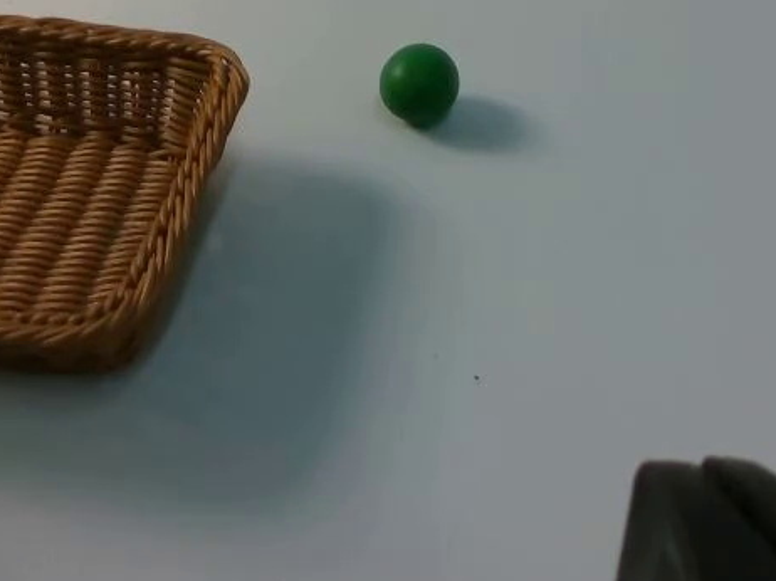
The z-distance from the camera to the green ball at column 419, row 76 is 54.7 centimeters.
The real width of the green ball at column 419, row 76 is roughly 4.2 centimeters.
